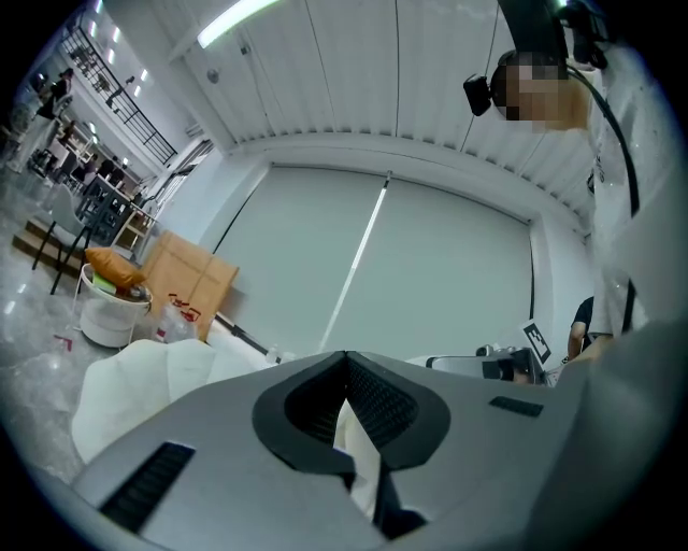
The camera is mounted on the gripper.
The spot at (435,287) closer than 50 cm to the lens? No
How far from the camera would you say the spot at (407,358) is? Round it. That's 114 cm.
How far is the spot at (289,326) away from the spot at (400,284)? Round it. ~104 cm
